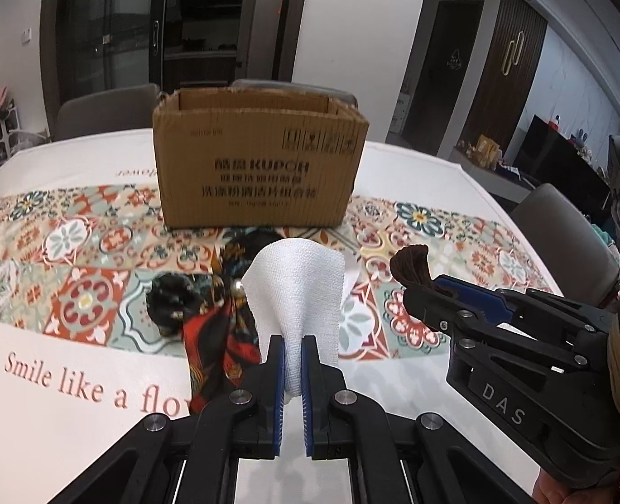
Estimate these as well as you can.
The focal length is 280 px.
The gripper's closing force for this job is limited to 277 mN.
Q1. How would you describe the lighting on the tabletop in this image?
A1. The tabletop is brightly lit, with its white areas appearing very pale.

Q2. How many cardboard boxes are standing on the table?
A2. One box

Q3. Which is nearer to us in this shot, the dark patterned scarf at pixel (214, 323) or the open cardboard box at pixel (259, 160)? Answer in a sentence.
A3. The dark patterned scarf is closest.

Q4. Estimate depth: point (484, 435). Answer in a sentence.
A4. Its depth is about 19.6 centimetres.

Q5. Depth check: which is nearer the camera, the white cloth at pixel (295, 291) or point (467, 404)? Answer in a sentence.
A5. The white cloth at pixel (295, 291) is closest.

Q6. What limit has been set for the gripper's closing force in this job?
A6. The closing force is limited to 277 mN.

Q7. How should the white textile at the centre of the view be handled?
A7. It should be gripped securely by a fold and lifted slowly so that it does not slip or snag.

